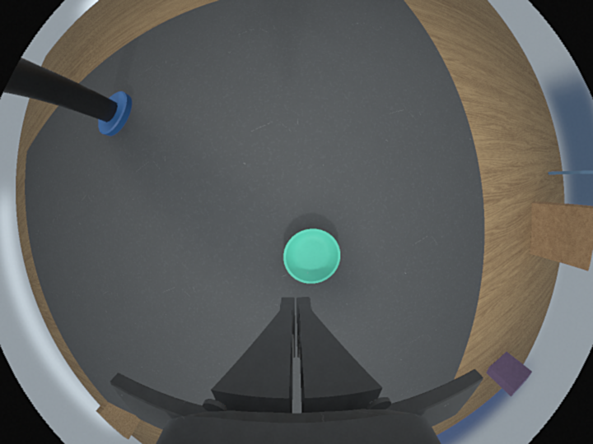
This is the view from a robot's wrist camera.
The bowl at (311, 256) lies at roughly two hundred seventy-two millimetres from the camera.
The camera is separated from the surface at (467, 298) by two hundred ninety-nine millimetres.
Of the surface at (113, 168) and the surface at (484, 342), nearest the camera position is the surface at (113, 168).
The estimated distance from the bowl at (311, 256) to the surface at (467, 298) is three hundred seventy-one millimetres.
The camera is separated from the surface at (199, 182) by two hundred sixty millimetres.
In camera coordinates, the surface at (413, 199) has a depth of two hundred seventy-two millimetres.
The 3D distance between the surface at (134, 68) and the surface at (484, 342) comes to two thousand nine hundred twenty millimetres.
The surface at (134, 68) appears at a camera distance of two hundred twenty-six millimetres.
